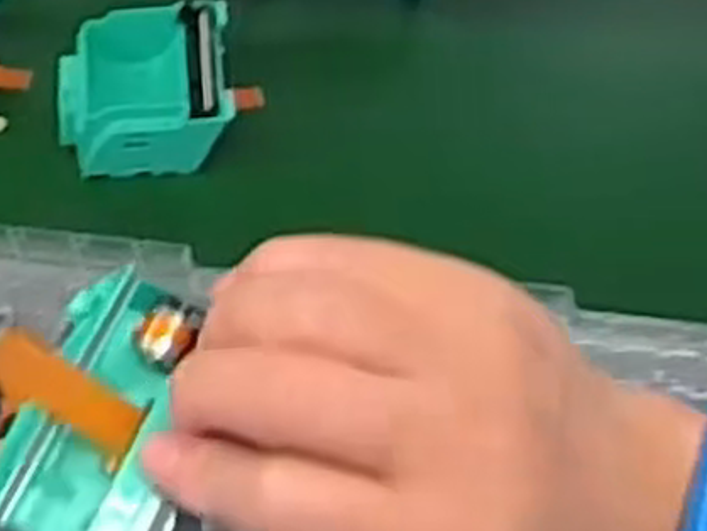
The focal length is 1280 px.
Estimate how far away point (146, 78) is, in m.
0.588
